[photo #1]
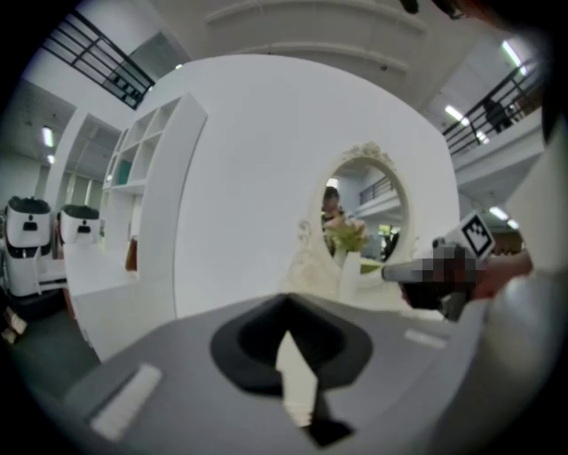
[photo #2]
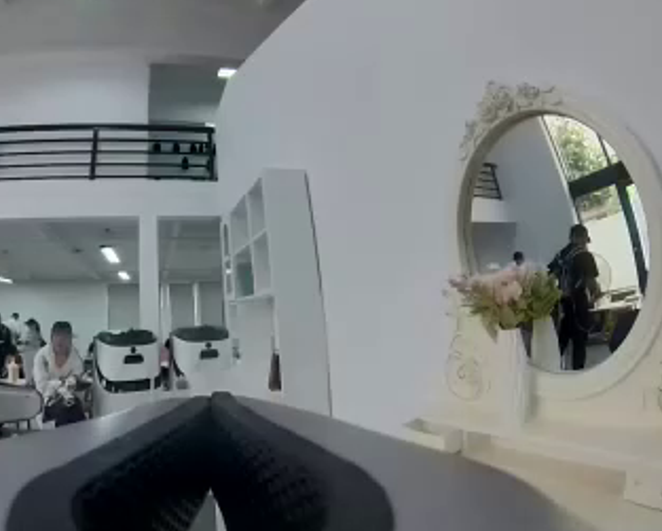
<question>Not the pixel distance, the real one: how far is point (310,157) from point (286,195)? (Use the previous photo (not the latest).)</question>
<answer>233 mm</answer>
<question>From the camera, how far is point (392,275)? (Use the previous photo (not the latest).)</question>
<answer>165 mm</answer>
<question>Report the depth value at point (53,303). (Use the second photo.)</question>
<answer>4261 mm</answer>
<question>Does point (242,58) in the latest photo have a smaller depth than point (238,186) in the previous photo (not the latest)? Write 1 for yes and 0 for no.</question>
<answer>0</answer>
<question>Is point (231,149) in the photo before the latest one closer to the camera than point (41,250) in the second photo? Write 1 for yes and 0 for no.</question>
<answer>1</answer>
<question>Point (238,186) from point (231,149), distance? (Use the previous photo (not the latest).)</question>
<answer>246 mm</answer>
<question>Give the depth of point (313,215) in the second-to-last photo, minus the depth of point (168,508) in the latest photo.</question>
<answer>496 mm</answer>
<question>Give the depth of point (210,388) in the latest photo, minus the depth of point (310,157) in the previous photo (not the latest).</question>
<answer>1021 mm</answer>
